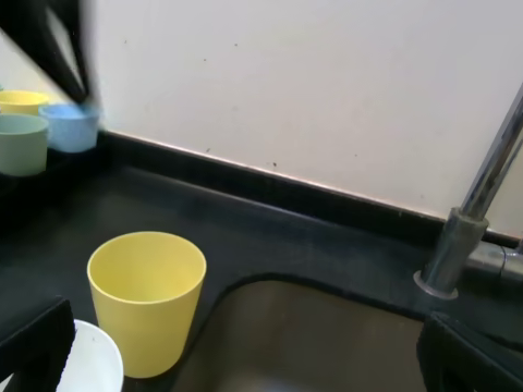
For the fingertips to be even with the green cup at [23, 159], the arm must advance 12.0 in.
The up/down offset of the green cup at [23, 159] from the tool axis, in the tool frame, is 3.1 in down.
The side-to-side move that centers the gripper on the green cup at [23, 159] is 10.3 in to the left.
